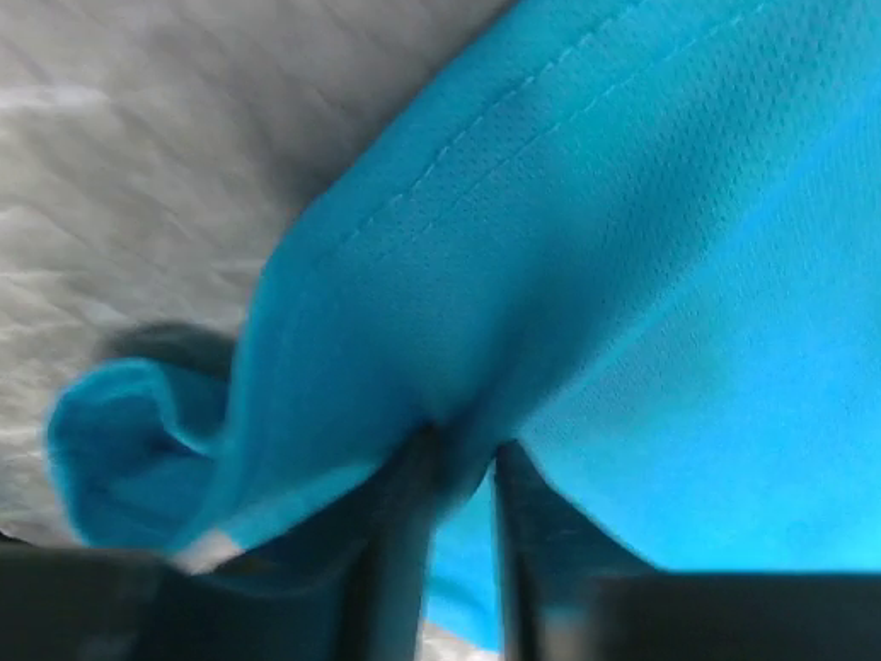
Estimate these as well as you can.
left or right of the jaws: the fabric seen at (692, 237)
Right
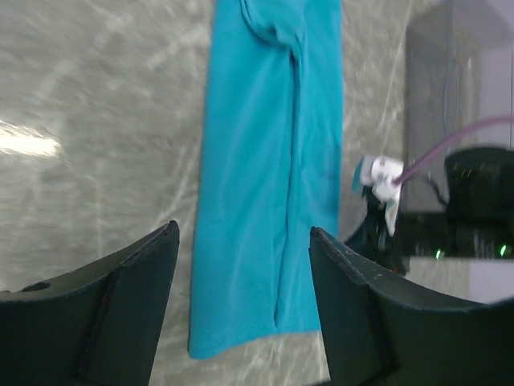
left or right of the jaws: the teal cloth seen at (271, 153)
Right
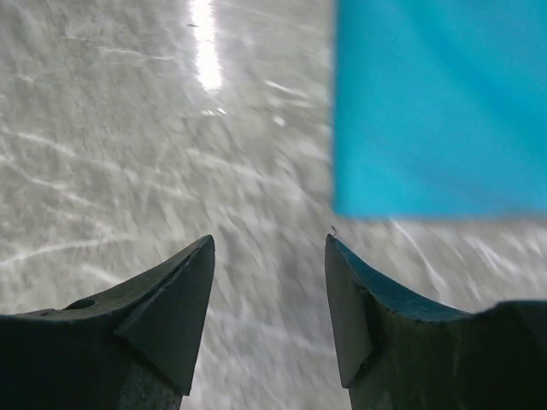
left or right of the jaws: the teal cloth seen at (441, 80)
Right
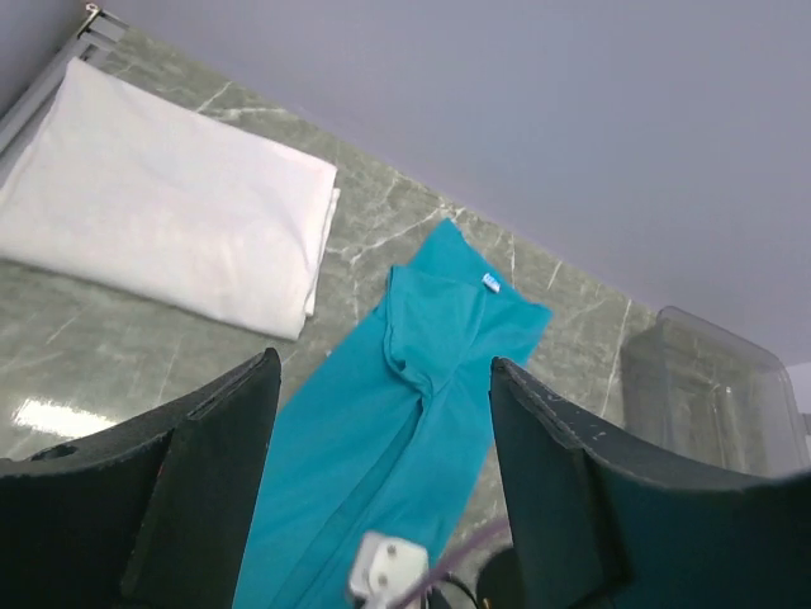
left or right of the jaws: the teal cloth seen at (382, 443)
Left
